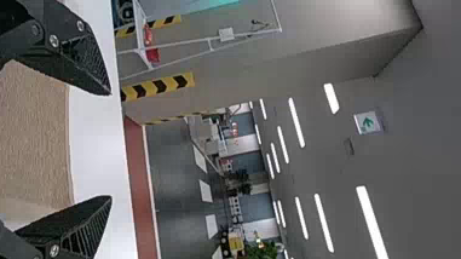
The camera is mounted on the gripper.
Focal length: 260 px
**Question:** the small white label at (367, 120) how wide
(Unit: metres)
**Answer:** It's about 0.24 metres across.

**Question:** Distance of the small white label at (367, 120) from the lens in metres?
**Answer:** Estimated at 2.90 metres.

